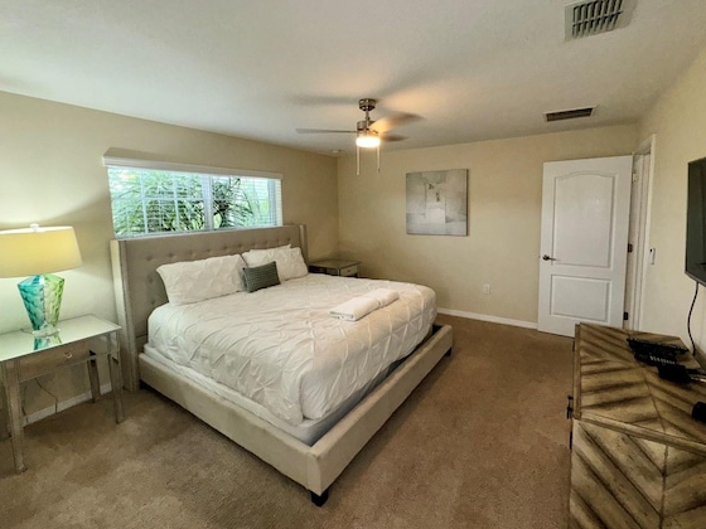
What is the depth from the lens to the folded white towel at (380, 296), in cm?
266.6
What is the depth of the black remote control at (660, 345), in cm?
161.9
